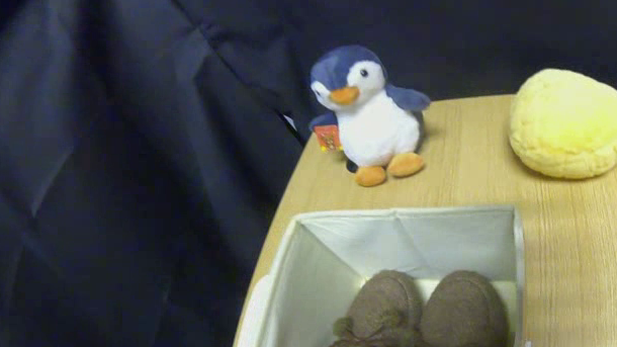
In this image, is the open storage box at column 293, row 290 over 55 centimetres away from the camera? Nope
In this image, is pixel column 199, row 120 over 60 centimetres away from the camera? Yep
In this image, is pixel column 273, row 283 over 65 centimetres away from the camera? Nope
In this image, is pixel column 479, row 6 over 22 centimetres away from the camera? Yep
